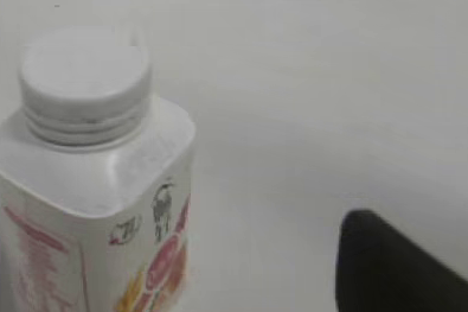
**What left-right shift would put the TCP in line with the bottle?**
left: 1.9 cm

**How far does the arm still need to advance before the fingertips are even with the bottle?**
roughly 4.6 cm

